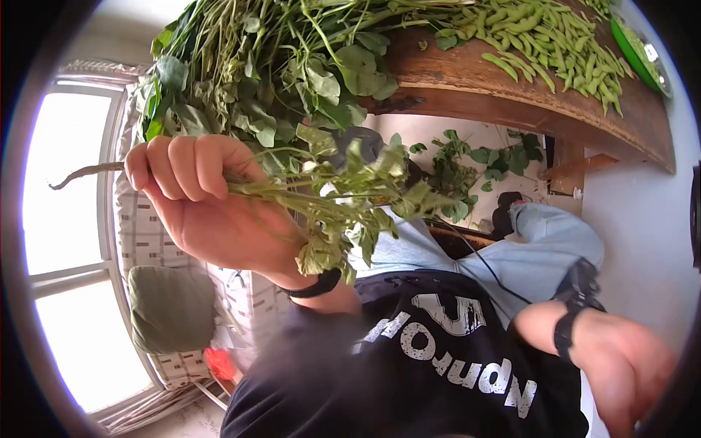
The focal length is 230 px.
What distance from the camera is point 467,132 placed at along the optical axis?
0.93m

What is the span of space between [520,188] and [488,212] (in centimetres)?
21.0

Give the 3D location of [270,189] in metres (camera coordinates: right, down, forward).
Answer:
(-0.057, -0.017, 0.123)

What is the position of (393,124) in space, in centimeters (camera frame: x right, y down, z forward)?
(13.4, -46.1, 104.3)

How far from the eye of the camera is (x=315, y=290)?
0.22 m

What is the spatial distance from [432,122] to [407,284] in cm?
86.2

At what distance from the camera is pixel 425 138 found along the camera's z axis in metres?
0.99

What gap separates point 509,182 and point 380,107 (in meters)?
0.85

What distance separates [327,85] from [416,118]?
0.90 metres

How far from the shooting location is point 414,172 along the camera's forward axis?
1.02 metres

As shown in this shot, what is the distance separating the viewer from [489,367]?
17.1cm

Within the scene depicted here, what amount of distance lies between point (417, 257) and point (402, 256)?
32 millimetres

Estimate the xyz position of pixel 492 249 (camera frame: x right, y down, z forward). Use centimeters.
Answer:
(31.2, 7.8, 48.8)

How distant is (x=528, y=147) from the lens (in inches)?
33.34

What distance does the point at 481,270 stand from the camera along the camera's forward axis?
443 millimetres

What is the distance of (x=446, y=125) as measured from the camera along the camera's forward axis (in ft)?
3.13

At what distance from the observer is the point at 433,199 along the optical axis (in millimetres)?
232
